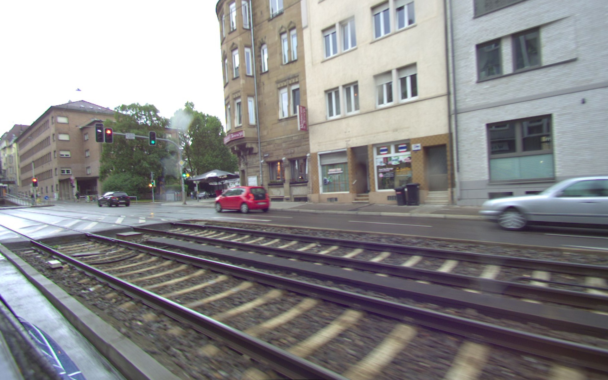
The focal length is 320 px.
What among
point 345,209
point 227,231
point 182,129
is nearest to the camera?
point 227,231

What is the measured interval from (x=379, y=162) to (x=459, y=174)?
4.18 meters

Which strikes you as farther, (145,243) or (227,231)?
(227,231)

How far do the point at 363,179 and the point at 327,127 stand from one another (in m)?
3.79

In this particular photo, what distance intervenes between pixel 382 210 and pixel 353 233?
6.93m

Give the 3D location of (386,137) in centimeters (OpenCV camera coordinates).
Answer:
(457, -260, 1652)

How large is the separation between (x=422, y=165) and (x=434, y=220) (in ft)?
12.9

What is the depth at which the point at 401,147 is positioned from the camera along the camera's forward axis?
1626 cm

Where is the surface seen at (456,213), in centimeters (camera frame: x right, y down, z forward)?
(609, 94, 1224)

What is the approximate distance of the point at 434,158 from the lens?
15.5 m

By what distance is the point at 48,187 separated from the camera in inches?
2666

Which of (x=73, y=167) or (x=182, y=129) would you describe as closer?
(x=73, y=167)

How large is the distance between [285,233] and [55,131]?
236 ft

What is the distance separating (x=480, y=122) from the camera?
44.3 ft

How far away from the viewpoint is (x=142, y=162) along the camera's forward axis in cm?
4725

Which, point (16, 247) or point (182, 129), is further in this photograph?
point (182, 129)

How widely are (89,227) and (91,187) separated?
60.3 metres

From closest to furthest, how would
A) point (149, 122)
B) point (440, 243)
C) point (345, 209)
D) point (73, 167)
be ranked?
point (440, 243) < point (345, 209) < point (149, 122) < point (73, 167)

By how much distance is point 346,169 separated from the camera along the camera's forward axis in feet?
61.0

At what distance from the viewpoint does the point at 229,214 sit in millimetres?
17355

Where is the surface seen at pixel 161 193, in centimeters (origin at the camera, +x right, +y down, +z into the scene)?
(-2388, 69, 5500)

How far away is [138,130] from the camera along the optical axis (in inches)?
2003

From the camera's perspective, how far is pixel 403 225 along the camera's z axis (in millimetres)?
10268
